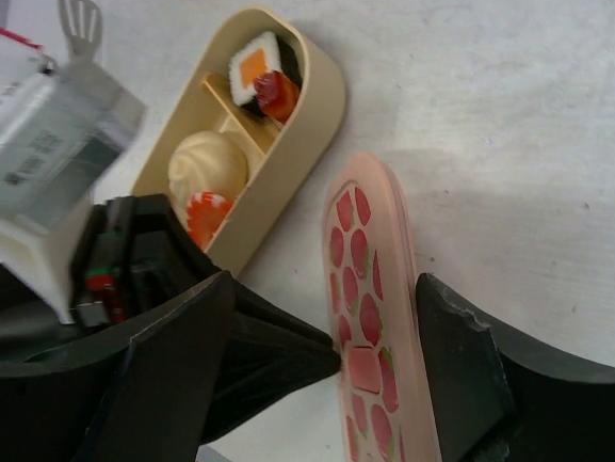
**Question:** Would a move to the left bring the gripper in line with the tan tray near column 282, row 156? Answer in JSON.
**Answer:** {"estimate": true}

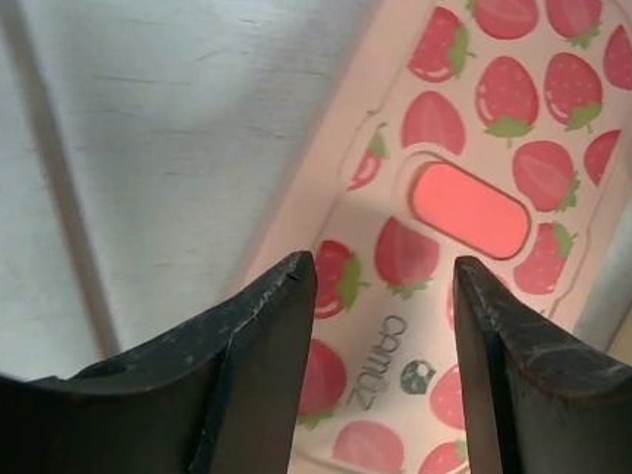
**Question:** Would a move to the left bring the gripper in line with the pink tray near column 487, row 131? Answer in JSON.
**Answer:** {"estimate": false}

